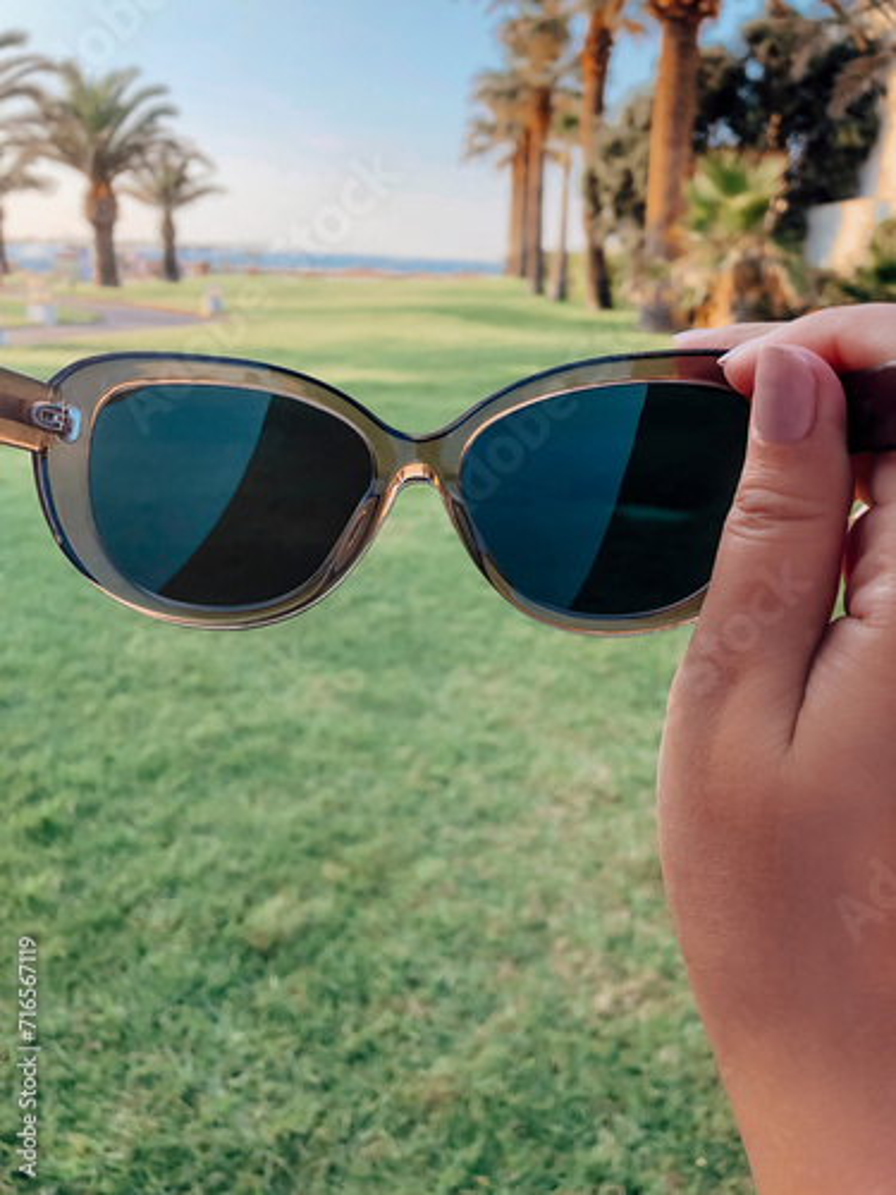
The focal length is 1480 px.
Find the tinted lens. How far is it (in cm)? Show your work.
Pixel: (223, 491)
Edges: (91, 486), (364, 493)
Span in the image = √((364 − 91)² + (493 − 486)²) = 273 px
True span ≈ 5.3 cm
Depth = focal length × true span ÷ span in the image = 1480 × 5.3 ÷ 273 = 28.7 cm
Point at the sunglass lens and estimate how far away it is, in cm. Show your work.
Pixel: (608, 493)
Edges: (476, 534), (744, 450)
Span in the image = √((744 − 476)² + (534 − 450)²) = 281 px
True span ≈ 5.2 cm
Depth = focal length × true span ÷ span in the image = 1480 × 5.2 ÷ 281 = 27.4 cm
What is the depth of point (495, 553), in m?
0.285
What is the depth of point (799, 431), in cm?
21.3
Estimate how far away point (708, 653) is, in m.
0.217
